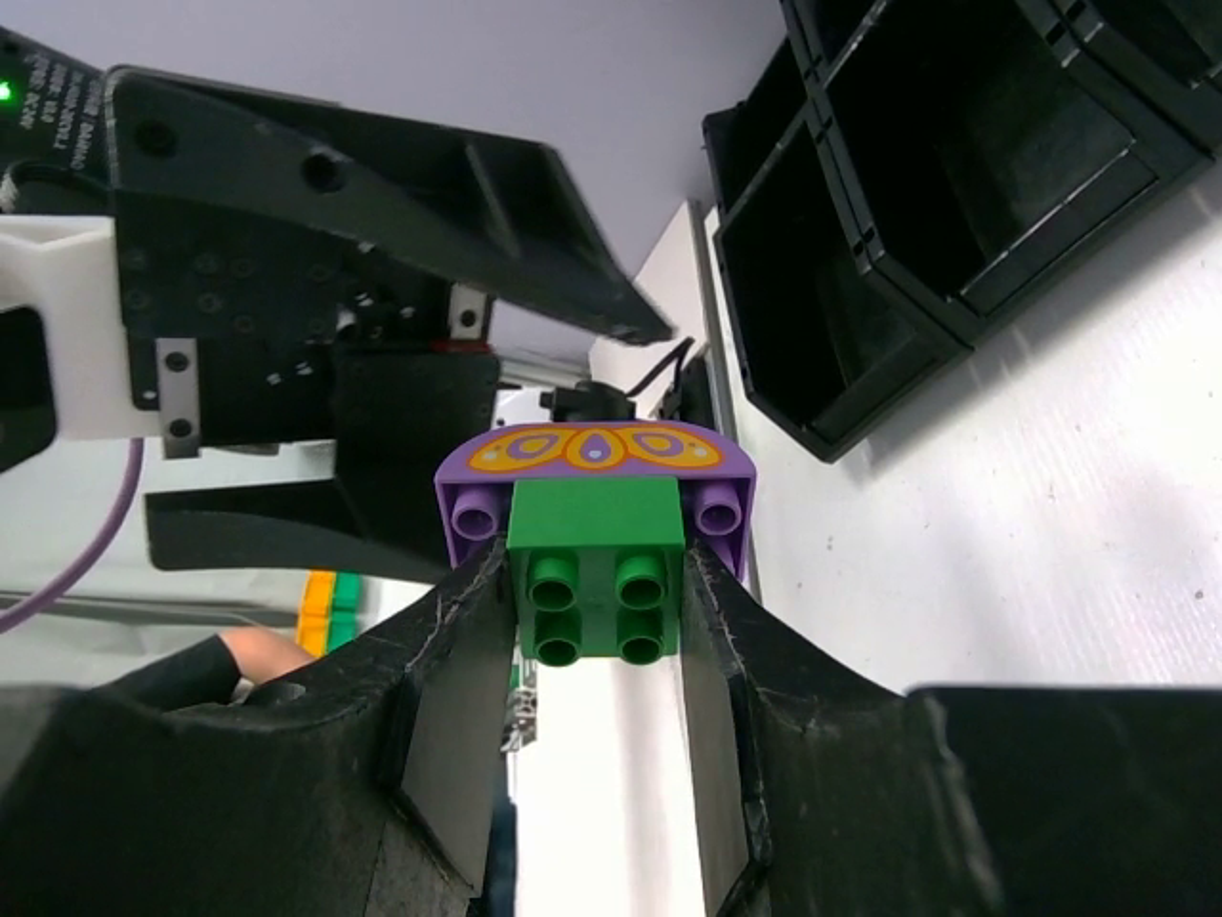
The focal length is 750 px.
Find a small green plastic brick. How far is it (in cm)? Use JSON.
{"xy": [596, 543], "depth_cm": 13.4}
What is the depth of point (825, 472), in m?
0.507
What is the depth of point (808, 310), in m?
0.519
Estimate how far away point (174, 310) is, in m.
0.187
